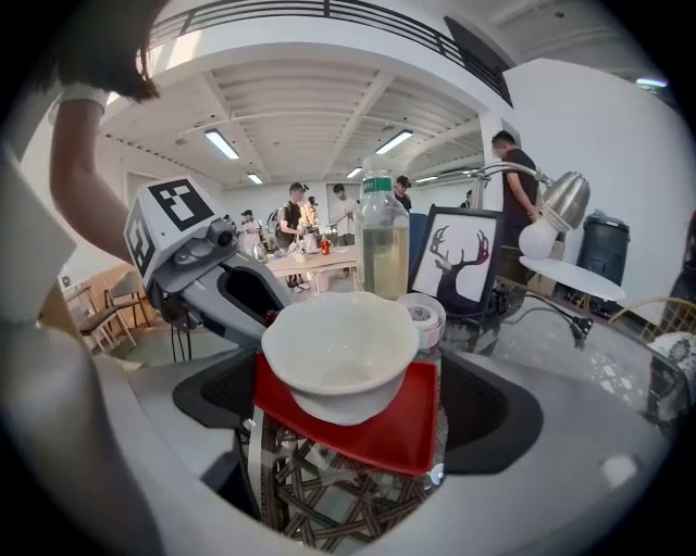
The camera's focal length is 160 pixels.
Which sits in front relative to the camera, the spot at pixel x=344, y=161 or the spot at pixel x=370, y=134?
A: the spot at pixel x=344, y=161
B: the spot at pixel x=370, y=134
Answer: B
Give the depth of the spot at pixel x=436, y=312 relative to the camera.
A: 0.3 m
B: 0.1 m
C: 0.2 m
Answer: C
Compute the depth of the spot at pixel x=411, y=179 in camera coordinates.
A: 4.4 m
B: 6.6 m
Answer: A
